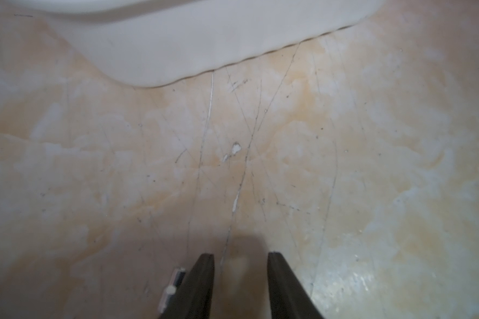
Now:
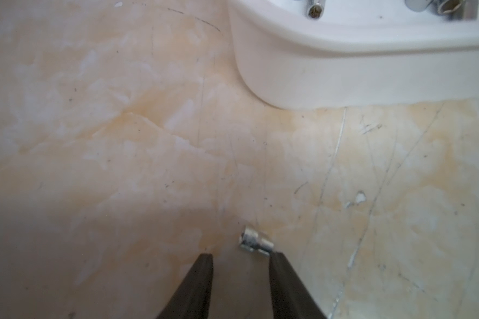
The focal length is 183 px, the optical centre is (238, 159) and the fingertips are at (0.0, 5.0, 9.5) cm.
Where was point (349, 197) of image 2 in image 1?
[226, 151]
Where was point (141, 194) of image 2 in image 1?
[15, 211]
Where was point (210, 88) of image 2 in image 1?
[75, 86]
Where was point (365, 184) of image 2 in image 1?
[239, 136]
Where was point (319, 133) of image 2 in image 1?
[191, 102]
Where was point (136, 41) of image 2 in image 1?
out of view
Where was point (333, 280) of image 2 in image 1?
[220, 227]
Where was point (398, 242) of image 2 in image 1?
[273, 176]
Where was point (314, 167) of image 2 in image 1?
[191, 134]
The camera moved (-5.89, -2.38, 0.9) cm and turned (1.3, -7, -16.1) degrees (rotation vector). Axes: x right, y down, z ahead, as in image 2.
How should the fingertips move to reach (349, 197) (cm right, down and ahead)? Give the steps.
Match in image 1: (226, 151)
Lens distortion: small
Without the rotation = (226, 151) rotated by (-1.3, 7, 16.1) degrees = (250, 155)
Disparity in x = 250 - 349 = -99 px
Pixels from centre = 250 - 238 = 12 px
Depth = (focal length * move right - pixels from centre * move ahead) / disparity = (183 * (-5.89) - 12 * 0.9) / (-99) = (-1077.87 - 10.8) / (-99) = -1088.67 / (-99) = 11.0 cm
Right of the camera: about 6.6 cm
Down from the camera: about 2.1 cm
Offset = (right, down, depth) - fingertips = (6.6, 2.1, 11.0) - (0.0, 5.0, 9.5) = (6.6, -2.9, 1.5) cm
Between the fingers? no
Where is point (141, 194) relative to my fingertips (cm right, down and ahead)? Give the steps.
Match in image 1: (15, 211)
Lens distortion: small
Without the rotation = (15, 211) rotated by (-1.3, 7, 16.1) degrees = (58, 155)
Disparity in x = 58 - 141 = -83 px
Pixels from centre = 58 - 238 = -180 px
Depth = (focal length * move right - pixels from centre * move ahead) / disparity = (183 * (-5.89) - (-180) * 0.9) / (-83) = (-1077.87 - (-162)) / (-83) = -915.87 / (-83) = 11.0 cm
Right of the camera = (x - centre x) * depth / focal length = (141 - 238) * 11.0 / 183 = -5.8 cm
Down from the camera = (y - centre y) * depth / focal length = (194 - 159) * 11.0 / 183 = 2.1 cm
Offset = (right, down, depth) - fingertips = (-5.8, 2.1, 11.0) - (0.0, 5.0, 9.5) = (-5.8, -2.9, 1.5) cm
Between the fingers? no
